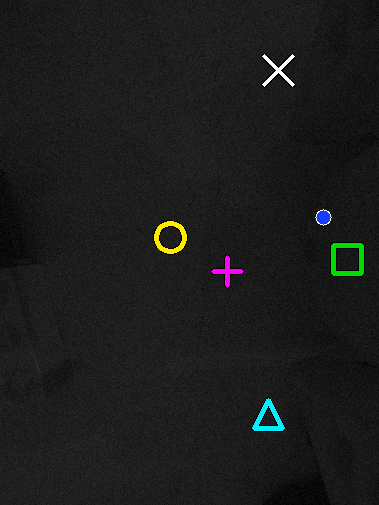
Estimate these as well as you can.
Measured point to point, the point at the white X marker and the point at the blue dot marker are 6.6 cm apart.
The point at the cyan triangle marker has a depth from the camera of 11.4 cm.
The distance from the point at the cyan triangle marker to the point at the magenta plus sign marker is 5.5 cm.
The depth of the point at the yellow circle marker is 11.7 cm.
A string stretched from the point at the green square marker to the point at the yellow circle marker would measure 6.4 cm.
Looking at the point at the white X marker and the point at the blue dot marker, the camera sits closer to the point at the blue dot marker.
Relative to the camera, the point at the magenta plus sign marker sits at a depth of 11.5 cm.
